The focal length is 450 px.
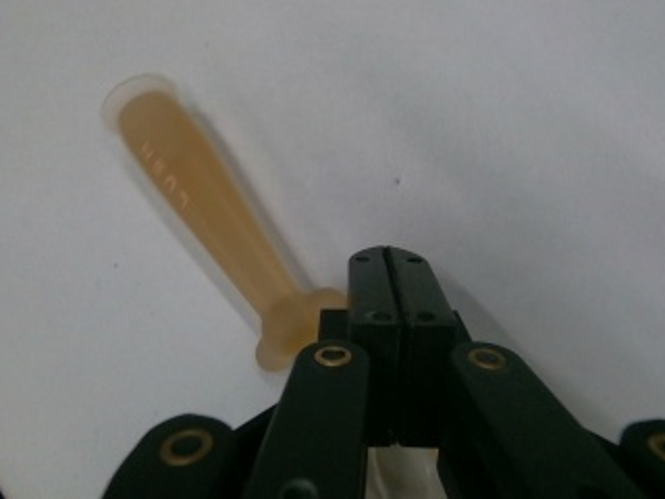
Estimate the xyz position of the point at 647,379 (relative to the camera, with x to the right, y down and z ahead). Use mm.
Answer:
(73, 30, 103)

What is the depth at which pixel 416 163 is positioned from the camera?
0.401 ft

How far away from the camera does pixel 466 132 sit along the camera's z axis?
12.4 centimetres

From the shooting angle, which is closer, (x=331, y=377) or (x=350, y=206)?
(x=331, y=377)

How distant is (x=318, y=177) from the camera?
0.404 feet

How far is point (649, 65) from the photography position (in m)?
0.125

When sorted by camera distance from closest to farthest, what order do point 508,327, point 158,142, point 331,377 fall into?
point 331,377 → point 508,327 → point 158,142

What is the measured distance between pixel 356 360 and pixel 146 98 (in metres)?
0.107

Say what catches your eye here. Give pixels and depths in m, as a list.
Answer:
- tan utensil handle [200,208]: 0.123 m

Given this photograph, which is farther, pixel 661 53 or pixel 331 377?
pixel 661 53

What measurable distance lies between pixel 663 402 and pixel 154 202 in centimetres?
13.6

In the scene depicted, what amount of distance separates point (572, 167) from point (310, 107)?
0.073m

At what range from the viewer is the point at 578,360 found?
0.346ft

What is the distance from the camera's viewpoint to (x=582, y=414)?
102 mm

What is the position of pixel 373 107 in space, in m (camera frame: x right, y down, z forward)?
(0.012, -0.040, 0.128)

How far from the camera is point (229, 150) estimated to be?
12.7 cm

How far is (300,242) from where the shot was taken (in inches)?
4.67

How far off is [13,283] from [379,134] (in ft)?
0.350
